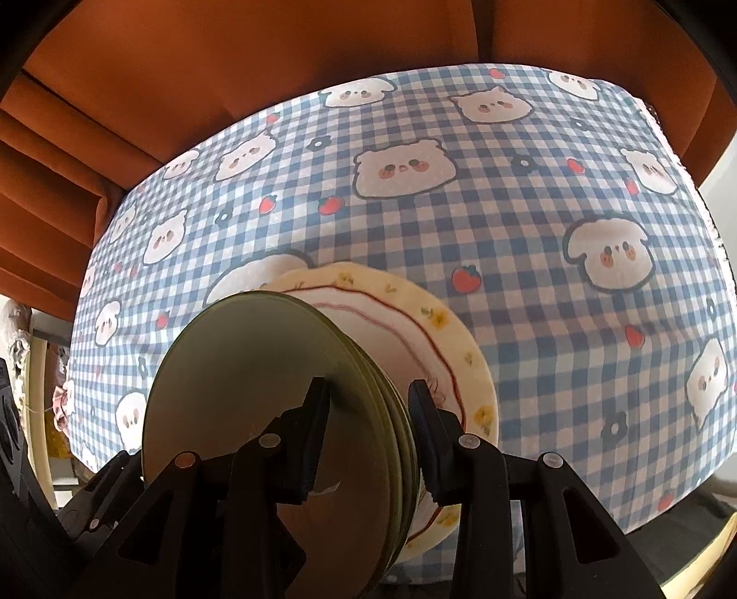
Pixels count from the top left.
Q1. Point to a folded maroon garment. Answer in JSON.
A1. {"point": null}

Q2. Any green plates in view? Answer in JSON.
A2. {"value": true}

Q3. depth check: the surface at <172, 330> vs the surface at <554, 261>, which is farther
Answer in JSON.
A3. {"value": "surface at <172, 330>"}

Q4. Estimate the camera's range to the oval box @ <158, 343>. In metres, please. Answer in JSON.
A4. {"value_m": null}

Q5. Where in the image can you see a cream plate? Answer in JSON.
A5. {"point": [442, 323]}

